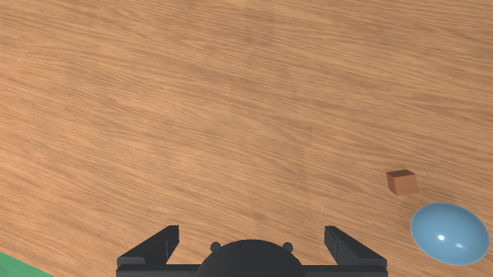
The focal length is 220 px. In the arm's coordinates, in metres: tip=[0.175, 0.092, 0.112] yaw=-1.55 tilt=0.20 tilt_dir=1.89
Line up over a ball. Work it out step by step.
Ball: at (450, 234)
Going straight down, the gripper lands at: (273, 174)
Error right in the picture: about 0.186 m
Error up in the picture: about -0.036 m
Picture right, in the arm's axes = (cos(yaw), sin(yaw)) = (cos(-1.55), sin(-1.55)) = (0.021, -1.000)
Picture up, in the arm's axes = (-sin(yaw), cos(yaw)) = (1.000, 0.021)
Move = error right * picture right + error up * picture up = 0.186 * (0.021, -1.000) + (-0.036) * (1.000, 0.021) = (-0.032, -0.187) m
Target = tip + move = (0.175, 0.092) + (-0.032, -0.187) = (0.143, -0.095) m
Length of the move = sqrt((-0.032)^2 + (-0.187)^2) = 0.190 m
Lined up before moving (within 0.02 m)? 0.190 >= 0.02, so no
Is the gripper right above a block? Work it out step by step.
Block: at (402, 182)
Going straight down, the gripper lands at: (273, 174)
Error right in the picture: about 0.155 m
Error up in the picture: about 0.005 m (measured parallel to the ground, though from here the point appears below the landing spot)
Picture right, in the arm's axes = (cos(yaw), sin(yaw)) = (cos(-1.55), sin(-1.55)) = (0.021, -1.000)
Picture up, in the arm's axes = (-sin(yaw), cos(yaw)) = (1.000, 0.021)
Move = error right * picture right + error up * picture up = 0.155 * (0.021, -1.000) + 0.005 * (1.000, 0.021) = (0.008, -0.155) m
Target = tip + move = (0.175, 0.092) + (0.008, -0.155) = (0.183, -0.063) m
Length of the move = sqrt(0.008^2 + (-0.155)^2) = 0.155 m
Lined up (within 0.02 m)? 0.155 >= 0.02, so no
